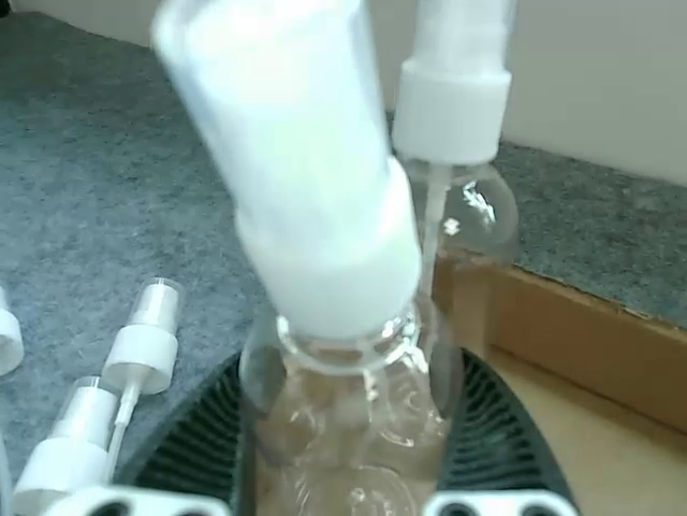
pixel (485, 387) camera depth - 10.3 cm.
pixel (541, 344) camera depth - 17.9 cm.
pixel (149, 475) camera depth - 7.8 cm.
